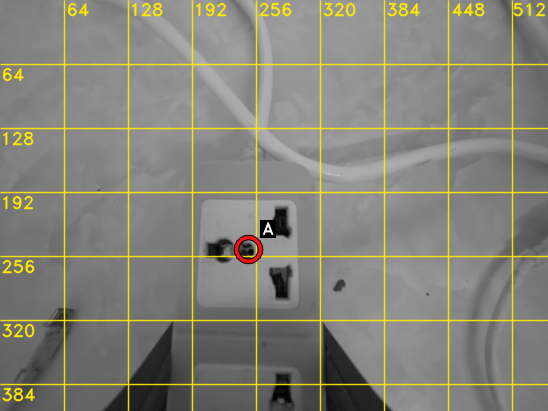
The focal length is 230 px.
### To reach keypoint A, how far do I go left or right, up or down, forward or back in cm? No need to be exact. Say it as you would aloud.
right: zero centimetres / up: four centimetres / back: zero centimetres

